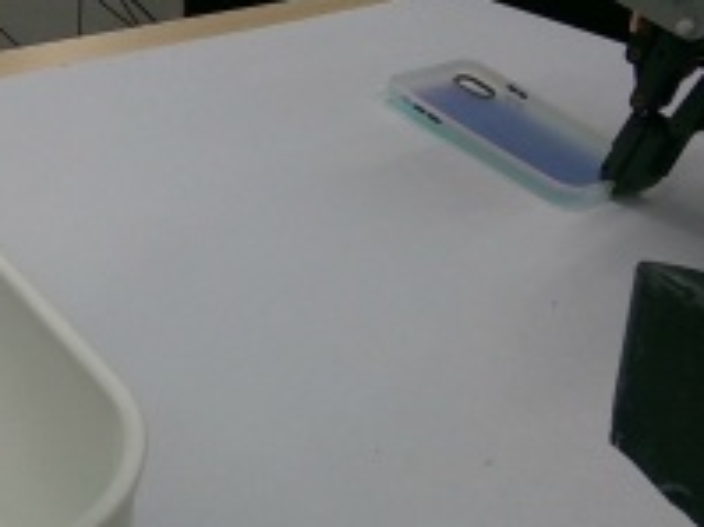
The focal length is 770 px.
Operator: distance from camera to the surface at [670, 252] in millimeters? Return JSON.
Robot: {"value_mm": 377}
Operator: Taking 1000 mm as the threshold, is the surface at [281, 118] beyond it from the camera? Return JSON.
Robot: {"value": false}
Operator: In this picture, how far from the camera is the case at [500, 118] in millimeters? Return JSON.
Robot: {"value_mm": 467}
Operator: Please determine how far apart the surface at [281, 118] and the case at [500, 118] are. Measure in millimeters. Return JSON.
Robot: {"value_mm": 130}
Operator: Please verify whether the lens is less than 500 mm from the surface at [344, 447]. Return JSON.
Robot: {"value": true}
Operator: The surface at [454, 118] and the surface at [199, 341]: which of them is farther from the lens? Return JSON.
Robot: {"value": "surface at [454, 118]"}
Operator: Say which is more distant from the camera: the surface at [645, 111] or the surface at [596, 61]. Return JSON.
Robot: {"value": "surface at [596, 61]"}
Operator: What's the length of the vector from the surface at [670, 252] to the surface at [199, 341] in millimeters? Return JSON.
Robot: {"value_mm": 227}
